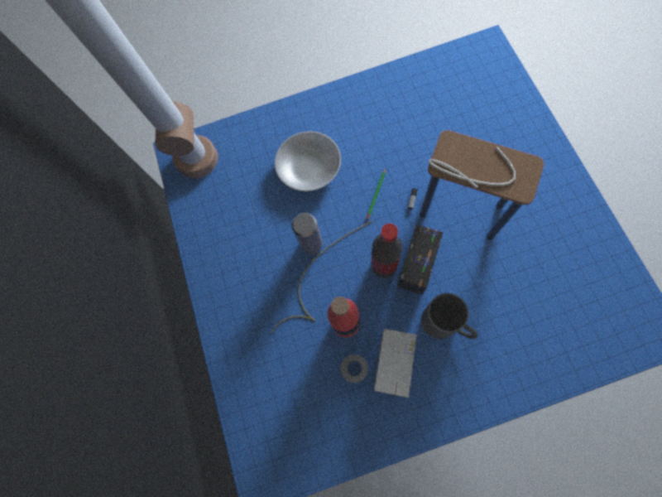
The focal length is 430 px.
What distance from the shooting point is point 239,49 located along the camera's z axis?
6.886 ft

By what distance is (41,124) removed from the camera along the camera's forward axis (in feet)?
2.563

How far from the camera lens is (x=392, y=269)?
91.6 cm

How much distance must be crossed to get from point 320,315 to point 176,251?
1.825ft

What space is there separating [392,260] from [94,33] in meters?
0.629

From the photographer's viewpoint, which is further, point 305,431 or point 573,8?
point 573,8

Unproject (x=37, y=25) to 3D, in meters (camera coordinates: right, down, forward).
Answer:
(-1.530, -1.163, 2.247)

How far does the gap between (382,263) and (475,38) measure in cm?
71.7

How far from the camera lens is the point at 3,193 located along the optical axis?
616 mm

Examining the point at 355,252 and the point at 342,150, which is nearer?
the point at 355,252

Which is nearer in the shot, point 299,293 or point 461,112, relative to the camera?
point 299,293

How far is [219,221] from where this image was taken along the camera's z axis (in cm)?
104.8

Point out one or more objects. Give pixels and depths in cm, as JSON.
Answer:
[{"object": "bottle", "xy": [343, 316], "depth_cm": 75.9}, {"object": "box", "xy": [419, 259], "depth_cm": 90.5}, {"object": "mug", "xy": [447, 317], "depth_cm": 93.4}]

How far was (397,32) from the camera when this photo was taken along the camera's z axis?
80.97 inches

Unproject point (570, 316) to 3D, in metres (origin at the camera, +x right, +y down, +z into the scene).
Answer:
(0.511, 0.144, 0.919)

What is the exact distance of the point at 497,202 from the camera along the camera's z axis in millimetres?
992

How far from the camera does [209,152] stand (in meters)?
1.068

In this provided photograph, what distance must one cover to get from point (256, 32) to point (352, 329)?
181.6cm
